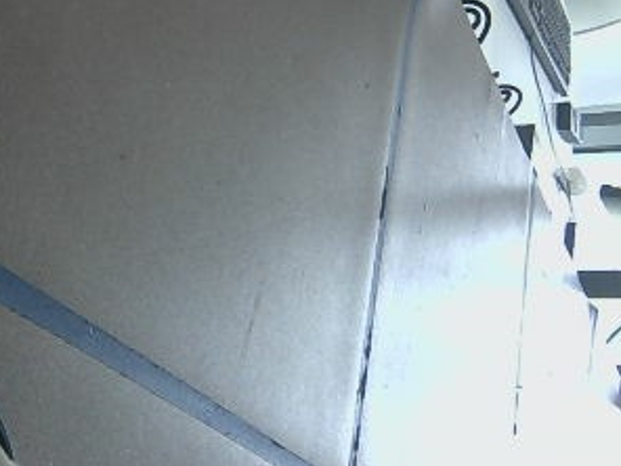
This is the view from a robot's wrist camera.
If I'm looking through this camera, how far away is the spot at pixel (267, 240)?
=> The camera is 17.9 in from the spot at pixel (267, 240).
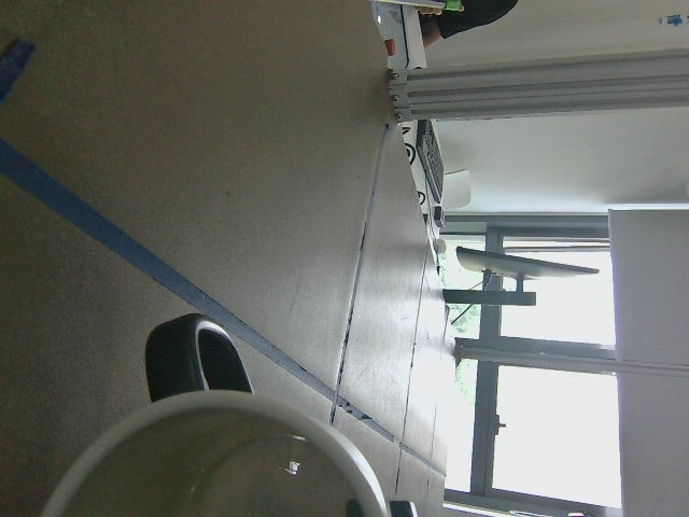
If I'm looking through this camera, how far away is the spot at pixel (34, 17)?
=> The camera is 6.8 in from the spot at pixel (34, 17).
